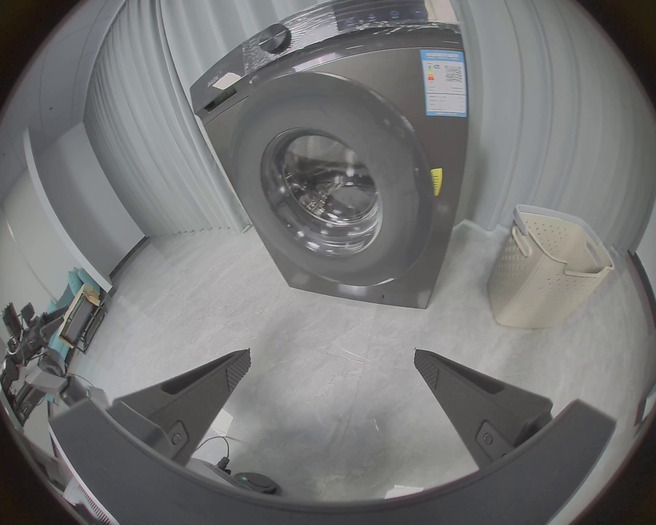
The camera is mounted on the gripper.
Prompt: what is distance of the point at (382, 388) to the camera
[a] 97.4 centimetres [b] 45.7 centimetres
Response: [b] 45.7 centimetres

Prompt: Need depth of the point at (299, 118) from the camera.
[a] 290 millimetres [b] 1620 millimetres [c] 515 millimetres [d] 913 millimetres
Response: [a] 290 millimetres

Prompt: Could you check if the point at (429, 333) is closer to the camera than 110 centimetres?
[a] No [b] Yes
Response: [b] Yes

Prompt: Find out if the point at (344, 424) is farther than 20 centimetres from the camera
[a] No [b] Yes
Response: [b] Yes

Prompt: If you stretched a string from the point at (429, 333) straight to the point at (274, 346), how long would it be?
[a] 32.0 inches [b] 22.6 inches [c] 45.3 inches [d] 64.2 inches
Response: [b] 22.6 inches

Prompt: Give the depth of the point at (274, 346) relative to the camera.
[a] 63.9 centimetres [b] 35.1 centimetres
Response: [a] 63.9 centimetres

